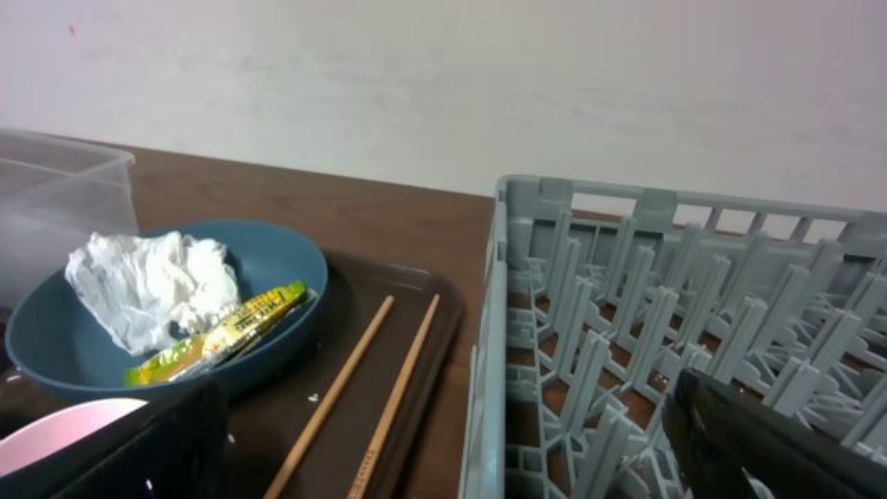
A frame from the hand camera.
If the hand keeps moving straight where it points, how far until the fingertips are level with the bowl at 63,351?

Approximately 16.8 cm.

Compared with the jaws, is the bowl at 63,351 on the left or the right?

From what I can see, left.

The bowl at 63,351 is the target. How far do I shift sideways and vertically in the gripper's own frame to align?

Shift 25.2 cm to the left and 11.5 cm down.

